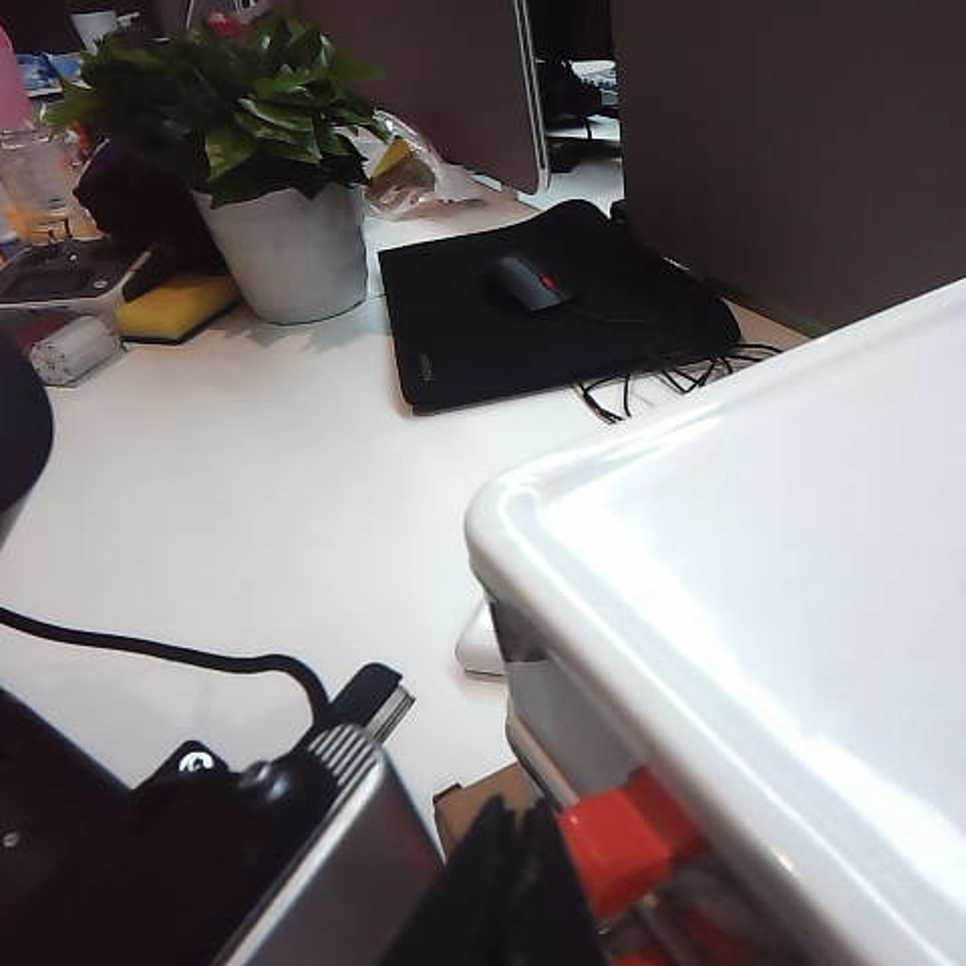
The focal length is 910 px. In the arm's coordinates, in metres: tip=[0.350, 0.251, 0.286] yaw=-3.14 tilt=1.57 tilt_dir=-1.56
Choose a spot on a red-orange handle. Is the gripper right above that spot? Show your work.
Red-orange handle: pixel (626, 846)
Where the gripper would land: (534, 930)
Gap right in the image ≈ 0.009 m
Gap up in the image ≈ 0.026 m
Image right, in the arm's axes = (cos(yaw), sin(yaw)) = (cos(-3.14), sin(-3.14)) = (-1.000, -0.002)
Image up, in the arm's axes = (-sin(yaw), cos(yaw)) = (0.002, -1.000)
Move = gap right × image right + gap up × image up = 0.009 × (-1.000, -0.002) + 0.026 × (0.002, -1.000) = (-0.009, -0.026) m
New position = tip + move = (0.350, 0.251) + (-0.009, -0.026) = (0.341, 0.225) m
Distance to move = √((-0.009)² + (-0.026)²) = 0.028 m
Lined up (within 0.02 m)? 0.028 ≥ 0.02, so no
